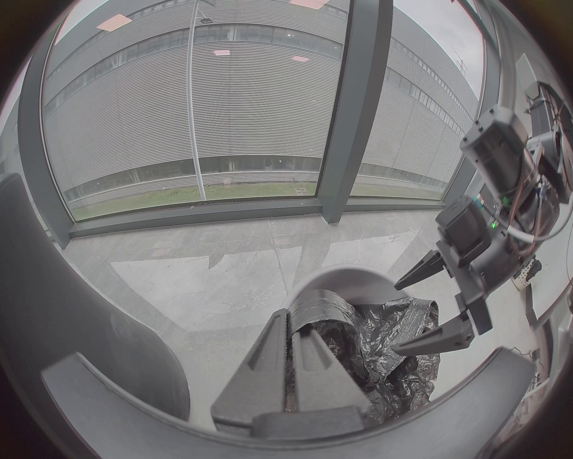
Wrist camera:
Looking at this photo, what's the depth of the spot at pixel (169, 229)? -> 55.8 cm
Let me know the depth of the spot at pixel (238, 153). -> 54.0 cm
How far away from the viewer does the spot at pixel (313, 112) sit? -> 49.8 cm
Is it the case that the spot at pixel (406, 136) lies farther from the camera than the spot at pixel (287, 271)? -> Yep
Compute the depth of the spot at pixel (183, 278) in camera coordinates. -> 41.3 cm
